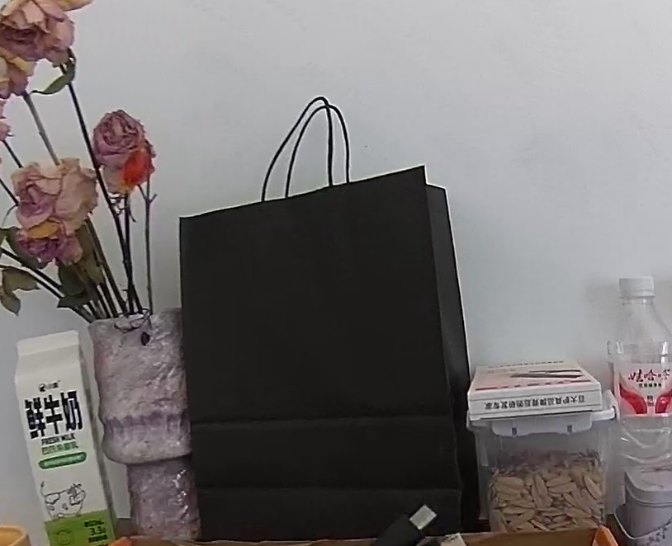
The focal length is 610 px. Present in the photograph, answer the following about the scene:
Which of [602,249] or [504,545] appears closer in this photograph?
[504,545]

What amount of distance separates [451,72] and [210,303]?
33.6cm

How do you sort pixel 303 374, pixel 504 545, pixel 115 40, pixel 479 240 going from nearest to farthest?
pixel 504 545 → pixel 303 374 → pixel 479 240 → pixel 115 40

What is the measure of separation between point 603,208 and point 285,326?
320 millimetres

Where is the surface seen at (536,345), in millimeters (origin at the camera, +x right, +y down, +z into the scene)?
(191, 65, 566)

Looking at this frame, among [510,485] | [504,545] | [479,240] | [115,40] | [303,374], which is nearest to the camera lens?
[504,545]

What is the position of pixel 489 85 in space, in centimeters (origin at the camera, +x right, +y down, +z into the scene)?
(15.1, -19.9, 59.9)

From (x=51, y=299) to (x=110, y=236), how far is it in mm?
184

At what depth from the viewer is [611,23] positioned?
56.1 centimetres

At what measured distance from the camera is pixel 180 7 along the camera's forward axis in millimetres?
736

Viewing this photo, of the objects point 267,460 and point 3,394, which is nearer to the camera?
point 267,460

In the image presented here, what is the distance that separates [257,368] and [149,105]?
396 millimetres

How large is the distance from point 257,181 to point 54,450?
14.02 inches

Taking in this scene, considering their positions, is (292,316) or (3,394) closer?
(292,316)

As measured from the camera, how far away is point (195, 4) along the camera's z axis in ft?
2.390

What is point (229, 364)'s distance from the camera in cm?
55.5

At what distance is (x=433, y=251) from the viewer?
1.595 ft

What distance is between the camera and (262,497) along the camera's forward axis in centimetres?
53.3

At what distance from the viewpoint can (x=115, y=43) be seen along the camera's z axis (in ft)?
2.521

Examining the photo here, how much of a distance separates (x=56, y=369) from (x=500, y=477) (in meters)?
0.435

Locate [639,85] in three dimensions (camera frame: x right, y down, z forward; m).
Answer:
(0.294, -0.206, 0.548)

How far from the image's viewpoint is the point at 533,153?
58.0 cm

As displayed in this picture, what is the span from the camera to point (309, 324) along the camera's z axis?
1.739 ft
